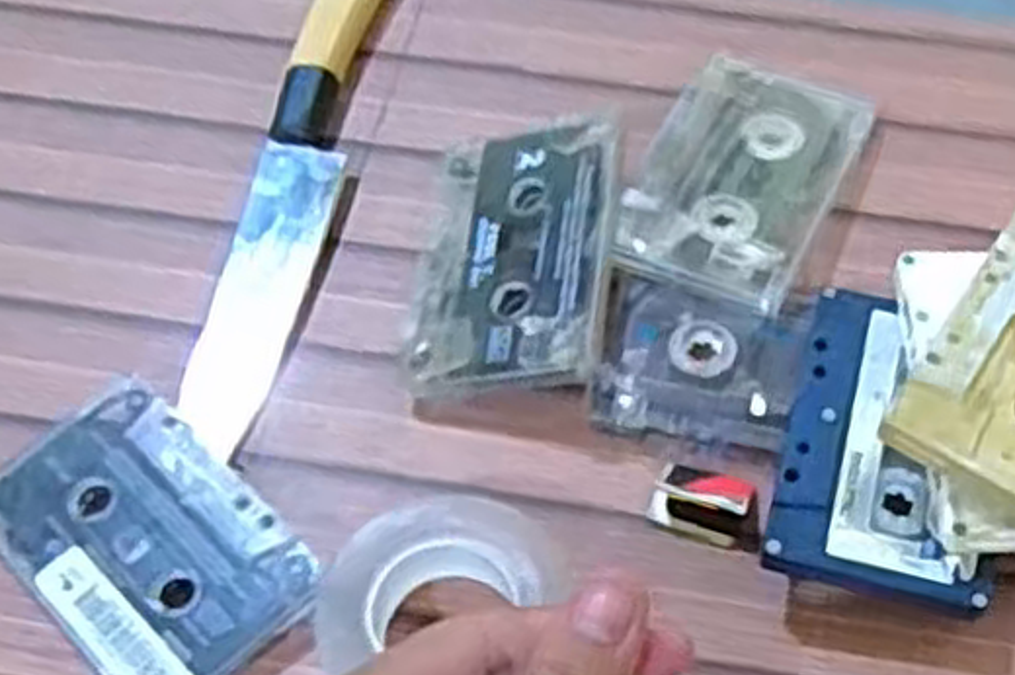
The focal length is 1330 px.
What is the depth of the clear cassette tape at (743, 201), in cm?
44.3
